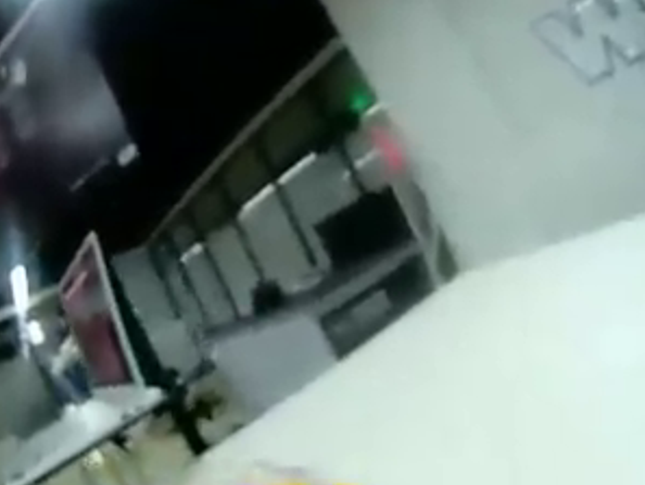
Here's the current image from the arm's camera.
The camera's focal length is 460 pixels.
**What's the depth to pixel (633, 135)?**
Roughly 2.11 m.

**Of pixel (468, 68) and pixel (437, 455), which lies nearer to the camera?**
Pixel (437, 455).

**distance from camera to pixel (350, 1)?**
Roughly 2.81 m.

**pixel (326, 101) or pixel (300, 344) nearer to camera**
Pixel (300, 344).

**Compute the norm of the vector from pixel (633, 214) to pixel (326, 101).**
Roughly 2.67 m.

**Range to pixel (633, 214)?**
Roughly 2.23 m.

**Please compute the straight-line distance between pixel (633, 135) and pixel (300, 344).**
Roughly 2.21 m.

